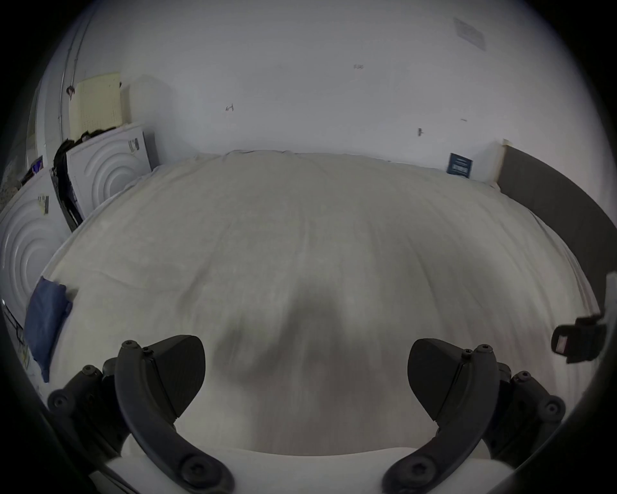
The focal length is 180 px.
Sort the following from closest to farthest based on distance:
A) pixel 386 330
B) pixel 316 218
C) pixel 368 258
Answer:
pixel 386 330 → pixel 368 258 → pixel 316 218

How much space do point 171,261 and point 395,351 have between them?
281 mm

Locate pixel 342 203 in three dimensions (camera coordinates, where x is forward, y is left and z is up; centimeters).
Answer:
(33.1, -6.3, 8.3)

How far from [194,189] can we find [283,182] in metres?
0.239

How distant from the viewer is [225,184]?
0.419 meters

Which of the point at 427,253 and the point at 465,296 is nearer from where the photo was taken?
the point at 465,296

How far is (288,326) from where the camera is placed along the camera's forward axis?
15.0cm

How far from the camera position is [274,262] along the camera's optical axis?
210mm

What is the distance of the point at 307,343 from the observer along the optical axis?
0.456 feet

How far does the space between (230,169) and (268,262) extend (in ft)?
1.576

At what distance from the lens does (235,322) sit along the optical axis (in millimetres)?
150

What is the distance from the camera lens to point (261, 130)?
78.5 cm

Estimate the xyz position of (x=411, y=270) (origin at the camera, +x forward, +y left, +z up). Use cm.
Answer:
(20.3, -12.6, -2.8)

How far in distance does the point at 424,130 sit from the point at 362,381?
105.1 cm

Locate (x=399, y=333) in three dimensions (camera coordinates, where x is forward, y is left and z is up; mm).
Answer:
(142, -83, -78)

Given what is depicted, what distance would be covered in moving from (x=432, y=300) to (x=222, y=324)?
21.7cm

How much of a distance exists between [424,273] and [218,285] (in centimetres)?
24.3

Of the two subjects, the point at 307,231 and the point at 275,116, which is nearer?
the point at 307,231

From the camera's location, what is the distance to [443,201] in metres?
0.386

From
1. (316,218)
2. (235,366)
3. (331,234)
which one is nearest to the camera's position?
(235,366)

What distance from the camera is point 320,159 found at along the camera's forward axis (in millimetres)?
641

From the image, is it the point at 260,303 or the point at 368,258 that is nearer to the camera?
the point at 260,303

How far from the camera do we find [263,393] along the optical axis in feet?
0.345
